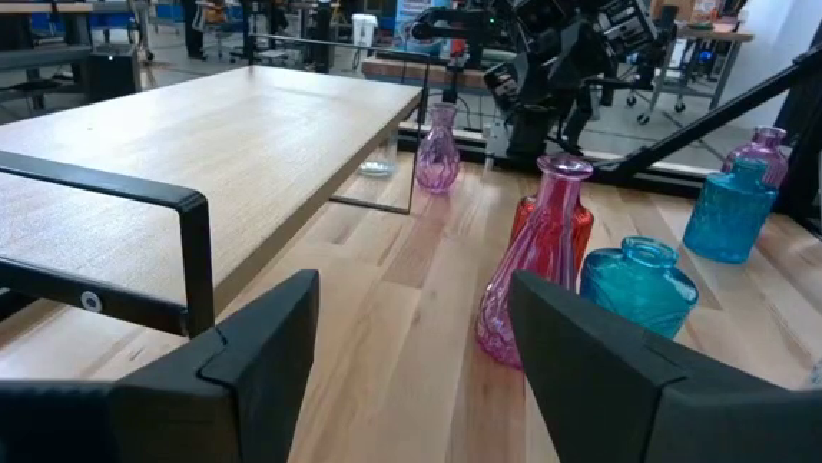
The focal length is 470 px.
In the real world, how long is the small blue vase located at [736, 199]? I need it in centimeters.
11.3 cm
Which is further into the scene, the pink vase located at [539, 254] or the small blue vase located at [736, 199]?
The small blue vase
